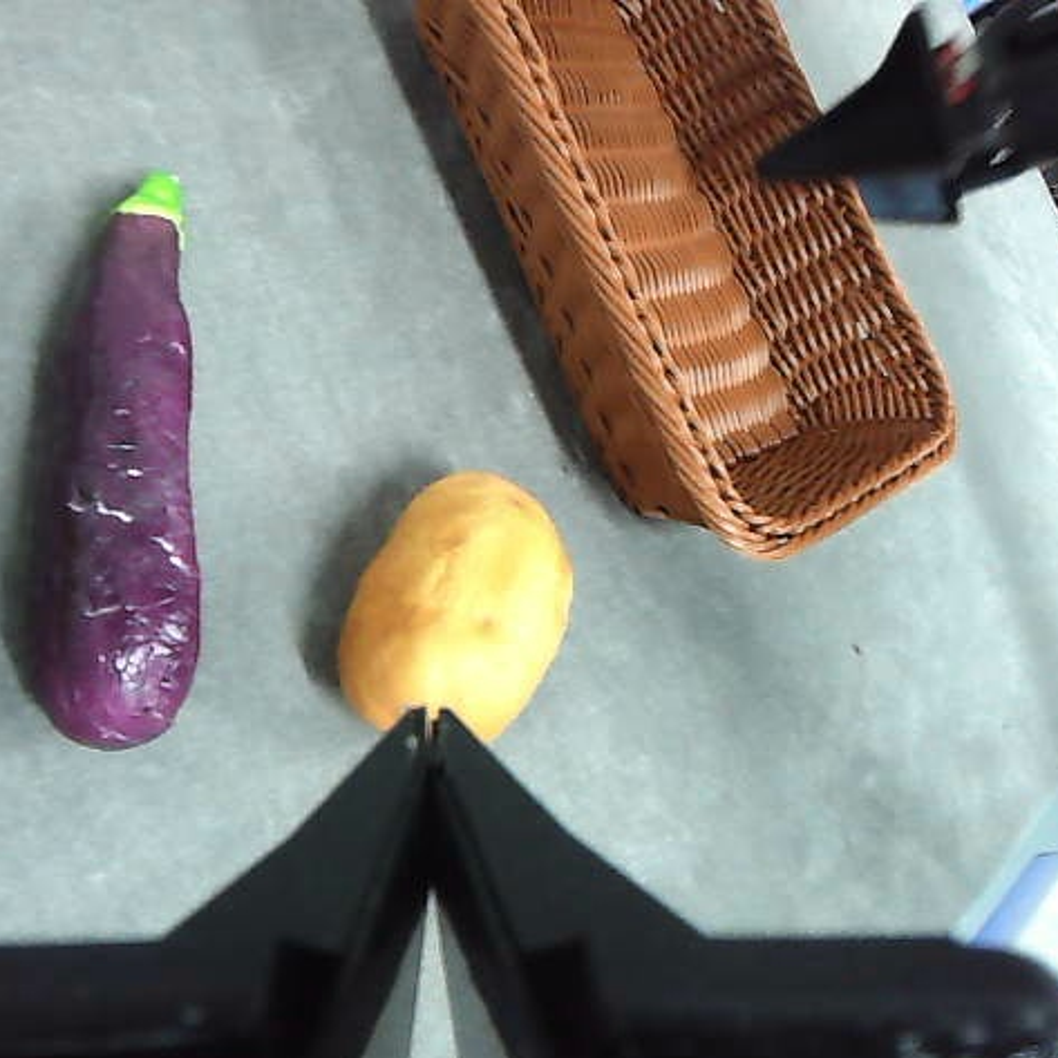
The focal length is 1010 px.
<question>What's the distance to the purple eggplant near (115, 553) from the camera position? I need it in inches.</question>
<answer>around 9.1 in</answer>
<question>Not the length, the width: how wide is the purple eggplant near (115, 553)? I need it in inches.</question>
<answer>around 1.3 in</answer>
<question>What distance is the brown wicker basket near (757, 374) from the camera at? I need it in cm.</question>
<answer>around 46.1 cm</answer>
